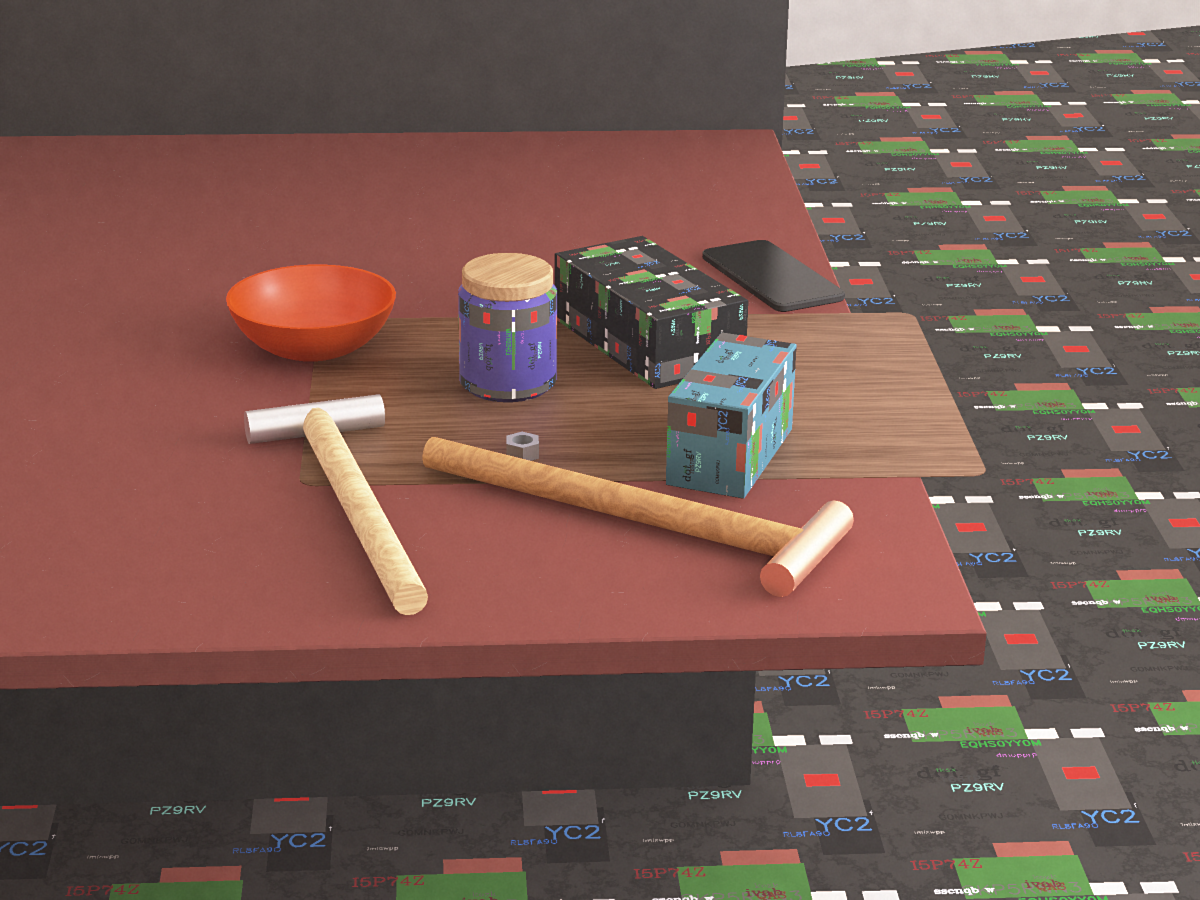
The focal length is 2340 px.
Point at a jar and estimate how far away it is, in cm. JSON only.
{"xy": [507, 327], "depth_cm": 191.5}
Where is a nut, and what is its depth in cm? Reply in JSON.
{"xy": [523, 446], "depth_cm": 184.6}
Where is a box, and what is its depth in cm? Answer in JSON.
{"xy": [730, 415], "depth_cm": 177.3}
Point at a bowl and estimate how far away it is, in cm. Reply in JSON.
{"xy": [311, 307], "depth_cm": 209.0}
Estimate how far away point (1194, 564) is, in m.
3.541
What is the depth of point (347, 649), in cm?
159.8
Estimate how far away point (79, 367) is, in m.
2.006
